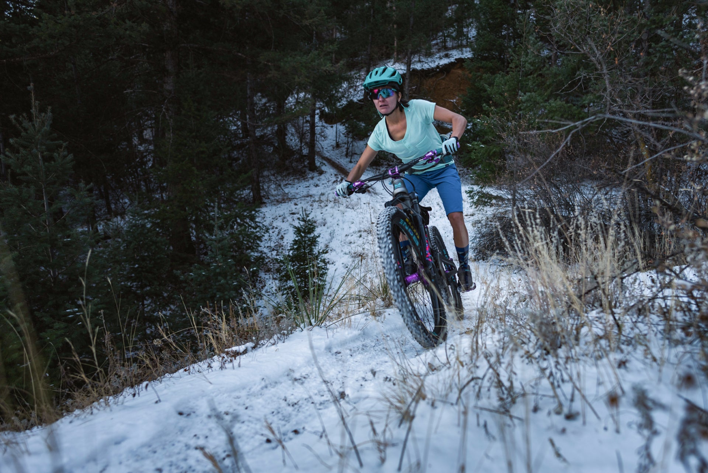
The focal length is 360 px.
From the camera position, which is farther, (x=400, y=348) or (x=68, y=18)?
(x=68, y=18)

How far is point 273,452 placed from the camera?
145cm

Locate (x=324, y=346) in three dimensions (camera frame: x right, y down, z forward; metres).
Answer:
(-0.22, 0.83, 2.71)

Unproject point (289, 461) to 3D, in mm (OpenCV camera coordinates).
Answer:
(-242, 842, 1348)

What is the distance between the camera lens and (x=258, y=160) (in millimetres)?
16266

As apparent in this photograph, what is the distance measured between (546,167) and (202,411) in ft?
23.2

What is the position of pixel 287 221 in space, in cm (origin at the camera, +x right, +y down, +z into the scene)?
(-274, -60, 1484)

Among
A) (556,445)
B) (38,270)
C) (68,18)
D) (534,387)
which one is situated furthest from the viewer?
(68,18)

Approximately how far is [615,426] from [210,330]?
10.2 ft

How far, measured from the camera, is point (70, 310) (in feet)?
14.4

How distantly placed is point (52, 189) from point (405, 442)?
685 cm

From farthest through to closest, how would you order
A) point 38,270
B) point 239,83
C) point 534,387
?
1. point 239,83
2. point 38,270
3. point 534,387

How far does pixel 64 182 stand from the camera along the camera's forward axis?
7.09 meters

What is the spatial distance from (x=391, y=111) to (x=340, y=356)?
81.7 inches

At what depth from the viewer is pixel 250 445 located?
153 cm

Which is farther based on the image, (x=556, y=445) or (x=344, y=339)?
(x=344, y=339)

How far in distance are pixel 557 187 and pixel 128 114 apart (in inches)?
474

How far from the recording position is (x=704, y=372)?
3.92 ft

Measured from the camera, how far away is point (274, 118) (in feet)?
39.3

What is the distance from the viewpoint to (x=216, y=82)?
12.0 metres

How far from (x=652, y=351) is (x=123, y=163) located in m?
16.5

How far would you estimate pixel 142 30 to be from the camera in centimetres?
809

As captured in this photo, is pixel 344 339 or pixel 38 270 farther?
pixel 38 270
